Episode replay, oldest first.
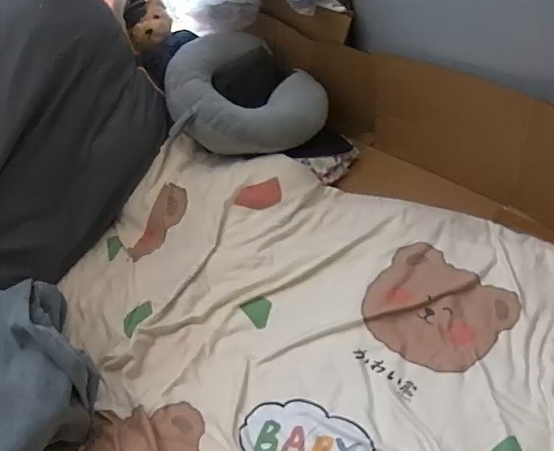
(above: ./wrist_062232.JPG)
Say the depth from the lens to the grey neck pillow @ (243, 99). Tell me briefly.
The grey neck pillow @ (243, 99) sits 36.4 inches from the camera.
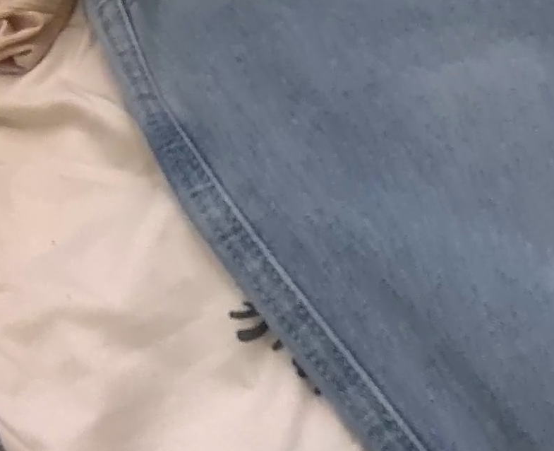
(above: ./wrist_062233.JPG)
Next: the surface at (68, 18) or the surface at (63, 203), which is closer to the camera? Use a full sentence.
Of the surface at (68, 18) and the surface at (63, 203), nearest the camera position is the surface at (63, 203).
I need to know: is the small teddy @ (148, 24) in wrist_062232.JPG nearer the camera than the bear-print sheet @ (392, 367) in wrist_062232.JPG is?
No
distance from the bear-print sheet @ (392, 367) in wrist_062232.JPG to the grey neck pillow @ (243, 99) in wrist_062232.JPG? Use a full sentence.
Taking depth into account, the bear-print sheet @ (392, 367) in wrist_062232.JPG and the grey neck pillow @ (243, 99) in wrist_062232.JPG are 21.4 inches apart.
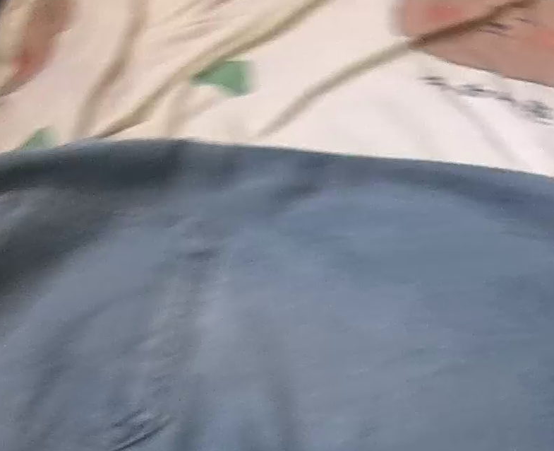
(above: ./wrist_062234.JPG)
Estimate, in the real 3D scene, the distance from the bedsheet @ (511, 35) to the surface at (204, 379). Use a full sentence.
In the real scene, the bedsheet @ (511, 35) and the surface at (204, 379) are separated by 14.1 inches, point to point.
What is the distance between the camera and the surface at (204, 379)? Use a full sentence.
The camera is separated from the surface at (204, 379) by 9.1 inches.
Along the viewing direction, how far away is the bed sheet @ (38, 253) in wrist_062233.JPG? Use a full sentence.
The depth at the bed sheet @ (38, 253) in wrist_062233.JPG is 7.5 inches.
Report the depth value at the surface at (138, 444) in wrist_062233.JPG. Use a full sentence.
The camera is separated from the surface at (138, 444) in wrist_062233.JPG by 6.3 inches.
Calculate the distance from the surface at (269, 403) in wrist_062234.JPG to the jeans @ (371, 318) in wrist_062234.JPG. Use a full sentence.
A string stretched from the surface at (269, 403) in wrist_062234.JPG to the jeans @ (371, 318) in wrist_062234.JPG would measure 2.4 inches.
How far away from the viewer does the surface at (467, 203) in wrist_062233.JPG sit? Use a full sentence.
The depth of the surface at (467, 203) in wrist_062233.JPG is 7.0 inches.
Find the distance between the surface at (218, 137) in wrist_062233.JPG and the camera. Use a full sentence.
The camera's distance to the surface at (218, 137) in wrist_062233.JPG comes out to 7.4 inches.
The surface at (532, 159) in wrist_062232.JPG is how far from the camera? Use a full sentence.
Relative to the camera, the surface at (532, 159) in wrist_062232.JPG sits at a depth of 30.5 inches.
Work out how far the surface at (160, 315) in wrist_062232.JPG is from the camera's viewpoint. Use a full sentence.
The z-distance from the camera to the surface at (160, 315) in wrist_062232.JPG is 29.0 inches.
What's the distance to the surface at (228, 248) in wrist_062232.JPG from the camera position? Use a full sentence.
The surface at (228, 248) in wrist_062232.JPG sits 32.1 inches from the camera.
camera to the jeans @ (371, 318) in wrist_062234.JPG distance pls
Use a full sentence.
Measured from the camera, the jeans @ (371, 318) in wrist_062234.JPG is 9.4 inches away.
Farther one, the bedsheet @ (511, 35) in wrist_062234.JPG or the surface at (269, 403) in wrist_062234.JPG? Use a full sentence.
Of the bedsheet @ (511, 35) in wrist_062234.JPG and the surface at (269, 403) in wrist_062234.JPG, the one sitting further away is the bedsheet @ (511, 35) in wrist_062234.JPG.
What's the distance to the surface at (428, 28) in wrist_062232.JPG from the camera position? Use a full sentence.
The surface at (428, 28) in wrist_062232.JPG lies at roughly 32.5 inches from the camera.
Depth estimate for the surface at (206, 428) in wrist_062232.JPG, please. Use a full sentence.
The estimated depth of the surface at (206, 428) in wrist_062232.JPG from the camera is 24.0 inches.
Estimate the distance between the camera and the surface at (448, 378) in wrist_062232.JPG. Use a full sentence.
The surface at (448, 378) in wrist_062232.JPG has a depth from the camera of 23.9 inches.
